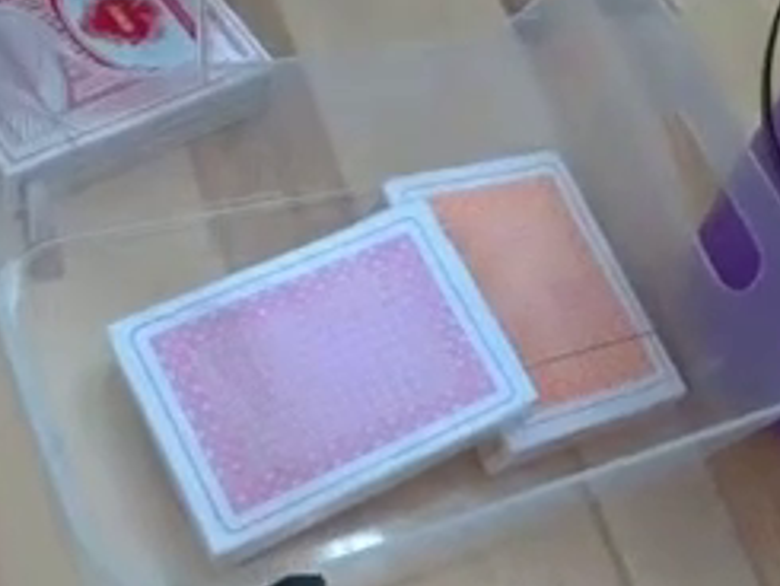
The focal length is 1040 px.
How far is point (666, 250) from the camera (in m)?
0.332
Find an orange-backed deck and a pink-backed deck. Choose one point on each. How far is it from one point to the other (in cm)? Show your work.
Orange-backed deck: pixel (549, 297), depth ≈ 31.2 cm
Pink-backed deck: pixel (329, 371), depth ≈ 26.4 cm
Offset in the image plane ≈ 6.5 cm
Depth offset = 31.2 - 26.4 = 4.8 cm
Distance = sqrt(offset in the image plane^2 + depth offset^2) = sqrt(6.5^2 + 4.8^2) = 8.1 cm
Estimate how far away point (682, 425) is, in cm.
32.6
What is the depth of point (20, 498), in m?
0.256
